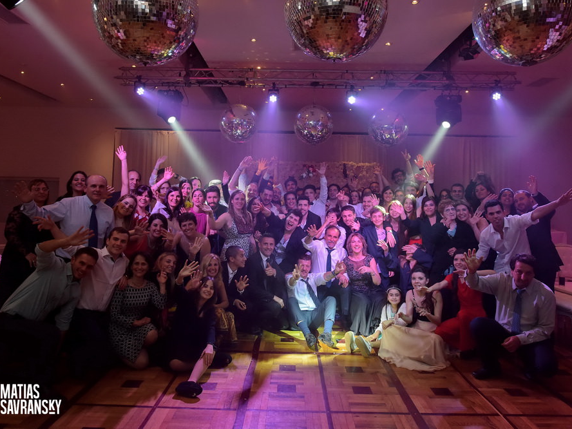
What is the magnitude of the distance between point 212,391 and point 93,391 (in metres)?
0.87

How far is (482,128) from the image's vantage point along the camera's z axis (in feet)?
30.2

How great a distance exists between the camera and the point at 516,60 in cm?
178

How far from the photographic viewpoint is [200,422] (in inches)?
103

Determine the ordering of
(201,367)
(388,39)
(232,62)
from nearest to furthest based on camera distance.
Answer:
1. (201,367)
2. (388,39)
3. (232,62)

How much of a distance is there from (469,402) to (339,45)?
267 centimetres

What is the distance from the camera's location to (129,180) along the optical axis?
6.30m

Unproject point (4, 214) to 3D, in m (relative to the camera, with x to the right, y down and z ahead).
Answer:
(-6.19, -0.01, 8.93)

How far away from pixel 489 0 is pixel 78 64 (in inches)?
236

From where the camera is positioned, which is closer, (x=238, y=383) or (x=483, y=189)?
(x=238, y=383)

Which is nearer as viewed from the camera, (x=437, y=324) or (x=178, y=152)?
(x=437, y=324)

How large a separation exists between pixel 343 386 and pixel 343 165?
253 inches

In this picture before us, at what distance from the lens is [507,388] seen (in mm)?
3261

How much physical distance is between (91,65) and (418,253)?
5.42 metres

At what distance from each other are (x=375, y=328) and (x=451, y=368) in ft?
2.90

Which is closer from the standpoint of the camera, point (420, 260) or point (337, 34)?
point (337, 34)

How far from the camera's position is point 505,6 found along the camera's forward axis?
1688 millimetres

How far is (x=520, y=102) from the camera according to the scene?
26.3 ft

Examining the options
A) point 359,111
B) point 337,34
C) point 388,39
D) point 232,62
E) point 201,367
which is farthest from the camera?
point 359,111

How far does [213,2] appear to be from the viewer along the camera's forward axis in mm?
4137

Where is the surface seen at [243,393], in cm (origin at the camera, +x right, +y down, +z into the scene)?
(-32, 133, 304)

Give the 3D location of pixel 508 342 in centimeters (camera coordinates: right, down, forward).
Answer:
(183, 105, 335)

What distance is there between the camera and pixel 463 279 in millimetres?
3921
